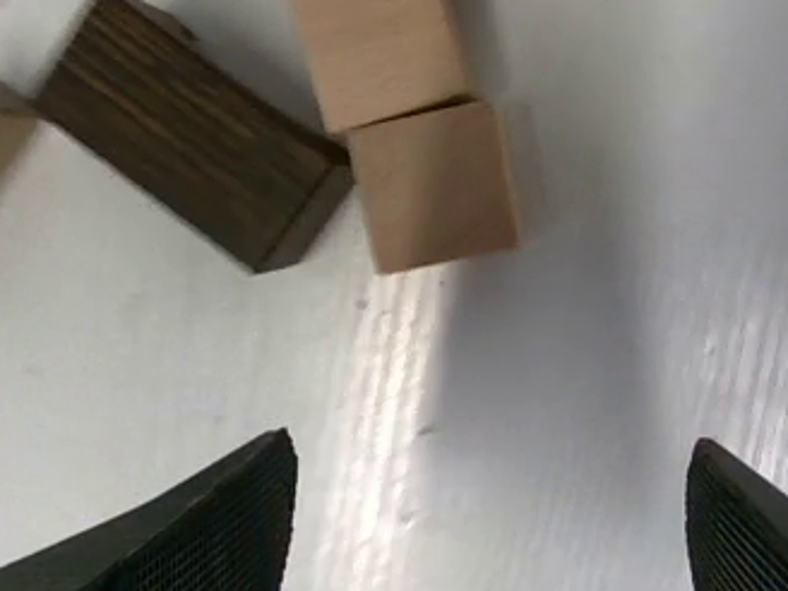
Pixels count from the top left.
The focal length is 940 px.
Does the dark brown cuboid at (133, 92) come before or after the image centre in a right-to-left scan?
after

From the camera's view, can you rule out the small tan cube at (373, 20) being to the right of the dark brown cuboid?
no

